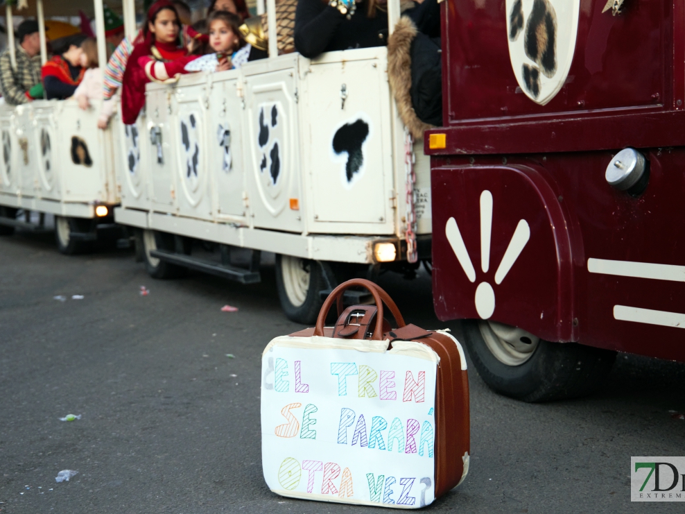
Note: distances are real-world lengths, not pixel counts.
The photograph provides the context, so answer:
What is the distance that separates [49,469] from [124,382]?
57.4 inches

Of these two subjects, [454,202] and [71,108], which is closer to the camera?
[454,202]

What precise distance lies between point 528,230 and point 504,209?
0.65ft

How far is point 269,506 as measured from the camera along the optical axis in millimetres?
3409

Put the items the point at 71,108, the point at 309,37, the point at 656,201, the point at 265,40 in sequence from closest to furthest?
the point at 656,201 → the point at 309,37 → the point at 265,40 → the point at 71,108

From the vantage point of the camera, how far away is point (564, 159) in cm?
398

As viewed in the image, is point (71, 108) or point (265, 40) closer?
point (265, 40)

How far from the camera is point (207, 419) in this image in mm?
4603

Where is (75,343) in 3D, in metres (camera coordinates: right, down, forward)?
(-1.98, 0.64, 6.53)

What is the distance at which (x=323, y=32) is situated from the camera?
5879mm

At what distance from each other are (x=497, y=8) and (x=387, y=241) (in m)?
1.95

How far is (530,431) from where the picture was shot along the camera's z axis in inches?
164

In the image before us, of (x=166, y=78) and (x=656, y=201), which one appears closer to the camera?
(x=656, y=201)

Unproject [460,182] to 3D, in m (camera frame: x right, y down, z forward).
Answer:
(0.61, -0.39, 4.58)

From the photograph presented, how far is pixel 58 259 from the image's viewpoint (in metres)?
11.4

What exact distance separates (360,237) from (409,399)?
2.89 meters

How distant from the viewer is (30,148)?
12.0m

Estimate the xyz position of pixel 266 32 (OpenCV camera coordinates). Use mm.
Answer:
(-613, -1809, 7095)

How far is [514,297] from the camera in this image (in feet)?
14.1

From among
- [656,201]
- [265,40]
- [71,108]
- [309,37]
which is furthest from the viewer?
[71,108]

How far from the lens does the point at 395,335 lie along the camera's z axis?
10.9 feet

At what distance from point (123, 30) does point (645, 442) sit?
32.6 ft

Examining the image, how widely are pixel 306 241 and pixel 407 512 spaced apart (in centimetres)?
324
